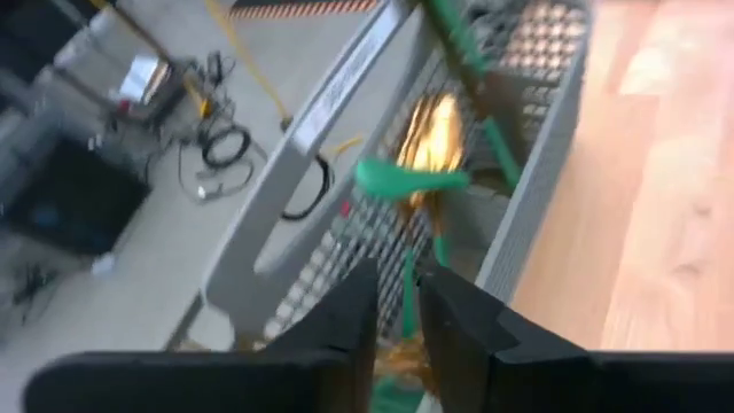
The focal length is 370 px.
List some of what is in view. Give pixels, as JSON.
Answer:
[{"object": "slim teal handle", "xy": [410, 281]}]

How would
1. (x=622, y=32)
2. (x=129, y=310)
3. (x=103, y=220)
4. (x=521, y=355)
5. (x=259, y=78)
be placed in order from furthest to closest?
(x=259, y=78), (x=103, y=220), (x=129, y=310), (x=622, y=32), (x=521, y=355)

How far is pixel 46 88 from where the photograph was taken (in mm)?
1835

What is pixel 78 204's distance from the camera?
1.765 metres

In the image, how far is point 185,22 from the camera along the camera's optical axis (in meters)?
2.900

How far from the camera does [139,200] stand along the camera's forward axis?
6.565 ft

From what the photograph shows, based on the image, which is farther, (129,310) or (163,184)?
(163,184)

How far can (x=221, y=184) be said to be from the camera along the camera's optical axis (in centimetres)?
184.4

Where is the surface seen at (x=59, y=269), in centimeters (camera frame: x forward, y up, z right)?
(203.7, -32.8, -172.6)

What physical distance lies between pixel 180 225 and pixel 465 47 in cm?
186.8

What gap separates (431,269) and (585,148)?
30.9cm

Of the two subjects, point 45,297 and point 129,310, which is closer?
point 129,310

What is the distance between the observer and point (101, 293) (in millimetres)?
1789

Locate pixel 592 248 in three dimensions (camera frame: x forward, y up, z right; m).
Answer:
(0.292, -0.030, 0.176)

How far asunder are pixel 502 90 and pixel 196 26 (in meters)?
3.191

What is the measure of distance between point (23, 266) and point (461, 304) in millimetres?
2827

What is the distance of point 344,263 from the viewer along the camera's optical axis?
223mm

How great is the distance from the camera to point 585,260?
0.290 m
